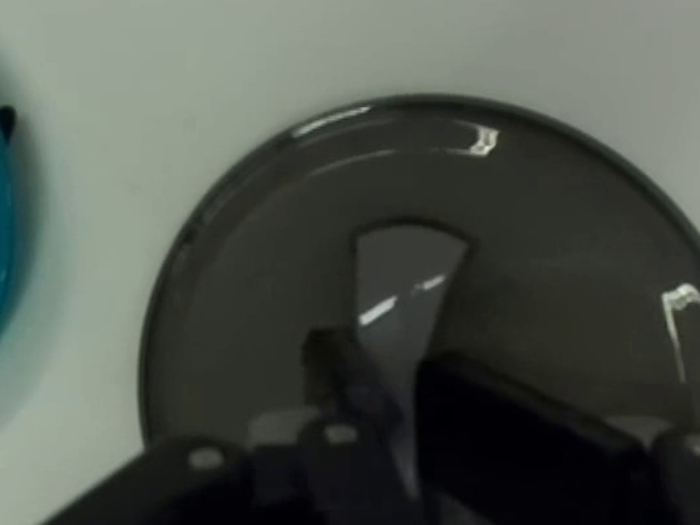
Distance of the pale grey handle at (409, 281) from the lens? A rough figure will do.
0.18 m, roughly.
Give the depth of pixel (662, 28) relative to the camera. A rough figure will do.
About 0.18 m from the camera.
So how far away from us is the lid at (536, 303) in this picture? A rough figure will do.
Close to 0.18 m.
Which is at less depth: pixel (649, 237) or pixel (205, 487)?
Pixel (205, 487) is nearer.
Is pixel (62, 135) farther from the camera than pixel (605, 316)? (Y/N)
Y
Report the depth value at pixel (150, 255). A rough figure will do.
Depth: 0.20 m.
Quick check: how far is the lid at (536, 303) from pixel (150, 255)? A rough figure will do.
That's roughly 0.08 m.
